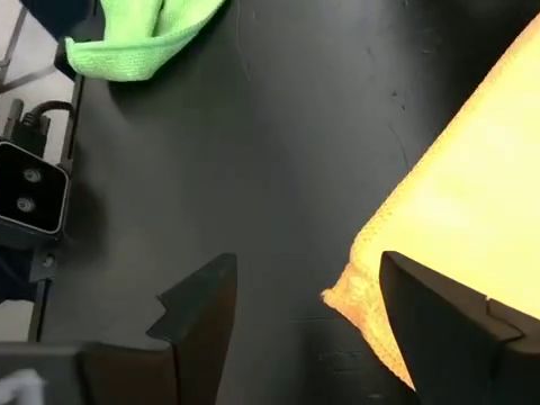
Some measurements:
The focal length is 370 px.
Which way, left or right, should the robot turn its wrist to bring the lime green towel near (150, 29) to the middle of the picture?
1: right
2: left
-> 2
If the camera wanted to lean toward the lime green towel near (150, 29), which way would it lean, right or left?
1: right
2: left
-> 2
